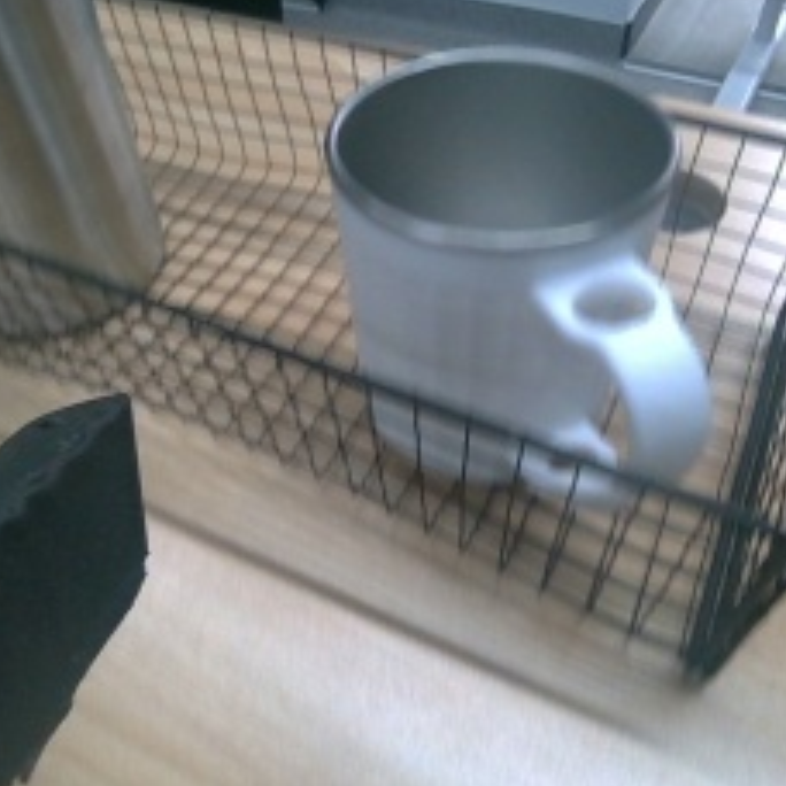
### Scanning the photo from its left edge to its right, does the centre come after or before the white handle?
Before.

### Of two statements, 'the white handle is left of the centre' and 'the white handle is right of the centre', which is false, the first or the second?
The first.

